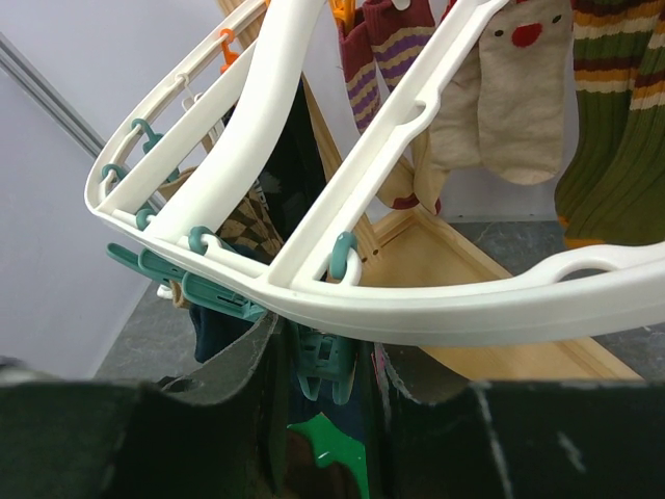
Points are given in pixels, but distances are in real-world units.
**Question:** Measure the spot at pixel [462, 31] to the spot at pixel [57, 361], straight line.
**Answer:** 90.3 cm.

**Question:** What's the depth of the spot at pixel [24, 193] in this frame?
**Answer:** 72.5 cm.

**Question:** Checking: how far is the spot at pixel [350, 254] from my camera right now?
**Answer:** 10.6 cm.

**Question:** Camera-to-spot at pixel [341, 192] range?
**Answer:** 11.6 cm.

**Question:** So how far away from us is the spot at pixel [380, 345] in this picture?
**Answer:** 9.9 cm.

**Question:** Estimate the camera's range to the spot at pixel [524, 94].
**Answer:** 35.2 cm.

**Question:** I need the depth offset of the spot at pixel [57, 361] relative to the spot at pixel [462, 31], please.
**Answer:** 63.1 cm.

